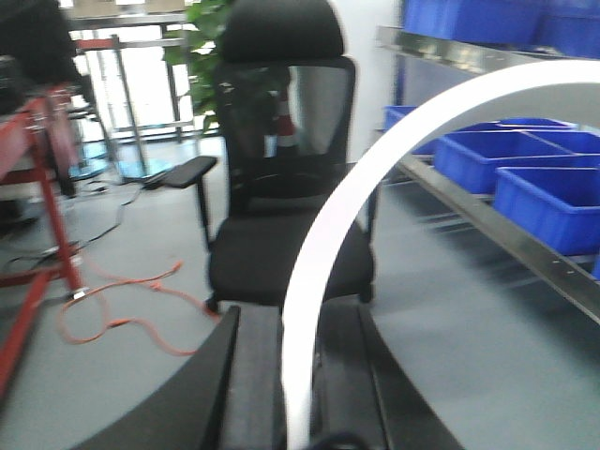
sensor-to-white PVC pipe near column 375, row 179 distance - 0.11 m
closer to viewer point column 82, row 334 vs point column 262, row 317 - point column 262, row 317
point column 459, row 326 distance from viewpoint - 1.66 m
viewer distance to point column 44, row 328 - 1.76 m
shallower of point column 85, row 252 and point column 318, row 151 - point column 318, row 151
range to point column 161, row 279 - 1.99 m
